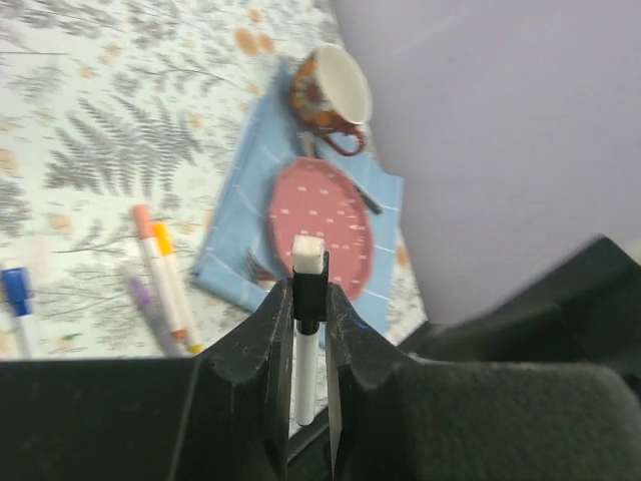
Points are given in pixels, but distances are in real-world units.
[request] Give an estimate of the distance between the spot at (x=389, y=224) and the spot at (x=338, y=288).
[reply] Approximately 0.528m.
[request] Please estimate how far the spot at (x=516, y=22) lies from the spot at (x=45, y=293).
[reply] Approximately 0.680m.
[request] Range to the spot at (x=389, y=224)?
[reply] Approximately 0.649m.
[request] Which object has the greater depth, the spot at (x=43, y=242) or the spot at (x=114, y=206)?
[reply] The spot at (x=114, y=206).
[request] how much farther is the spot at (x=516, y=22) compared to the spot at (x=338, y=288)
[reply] Approximately 0.437m.
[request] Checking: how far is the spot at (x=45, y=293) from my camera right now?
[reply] Approximately 0.287m.
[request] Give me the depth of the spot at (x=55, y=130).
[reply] Approximately 0.315m.
